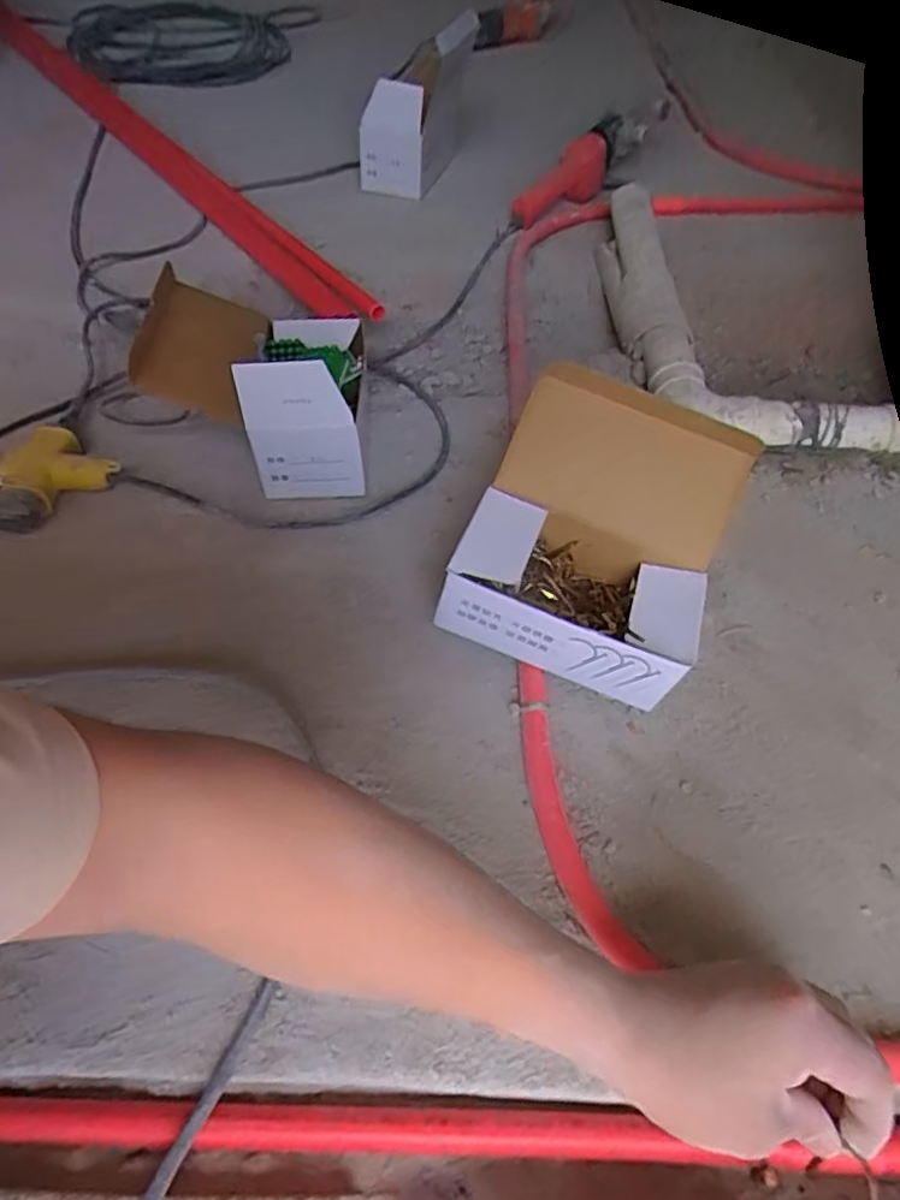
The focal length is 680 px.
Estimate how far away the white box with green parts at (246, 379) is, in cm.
67.6
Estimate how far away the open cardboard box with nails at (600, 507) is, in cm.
51.6
